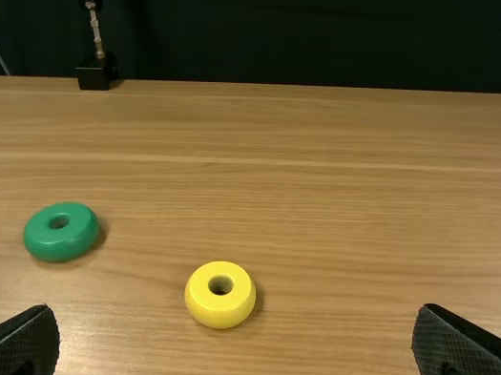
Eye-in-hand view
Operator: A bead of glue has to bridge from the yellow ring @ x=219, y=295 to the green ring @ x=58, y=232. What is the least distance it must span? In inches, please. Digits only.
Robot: 3.7
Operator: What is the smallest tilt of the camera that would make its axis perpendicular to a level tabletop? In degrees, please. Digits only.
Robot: 53
